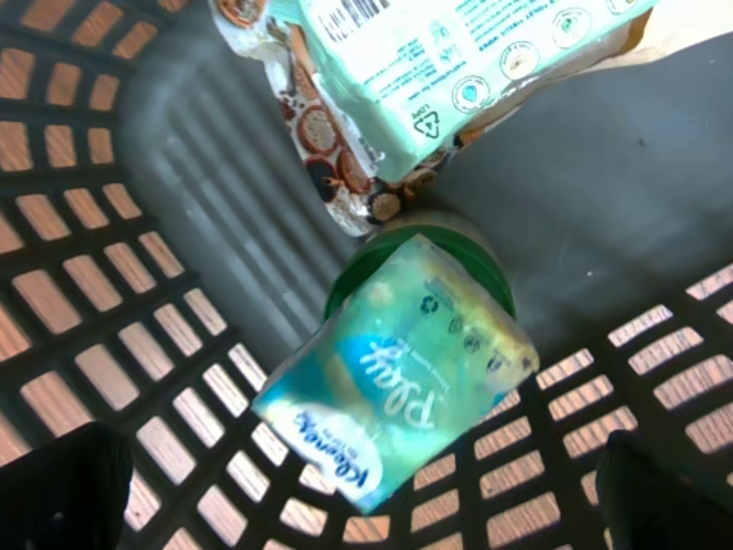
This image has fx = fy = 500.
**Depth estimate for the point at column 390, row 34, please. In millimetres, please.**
approx. 171 millimetres

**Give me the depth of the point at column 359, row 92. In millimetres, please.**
approx. 182 millimetres

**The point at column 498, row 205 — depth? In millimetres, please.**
approx. 235 millimetres

